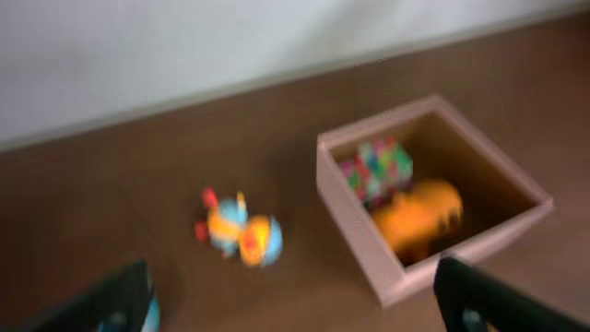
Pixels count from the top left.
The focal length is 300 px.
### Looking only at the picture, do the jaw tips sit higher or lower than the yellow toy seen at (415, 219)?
lower

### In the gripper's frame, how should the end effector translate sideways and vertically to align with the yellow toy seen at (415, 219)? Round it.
right: 0.14 m, down: 0.14 m

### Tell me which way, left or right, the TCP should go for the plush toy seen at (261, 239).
left

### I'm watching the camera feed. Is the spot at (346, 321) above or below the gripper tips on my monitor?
below

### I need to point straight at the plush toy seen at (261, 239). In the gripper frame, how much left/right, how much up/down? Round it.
left: 0.04 m, down: 0.16 m

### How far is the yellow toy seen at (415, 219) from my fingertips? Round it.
~0.29 m

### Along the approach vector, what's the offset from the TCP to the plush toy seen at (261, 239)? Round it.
~0.21 m

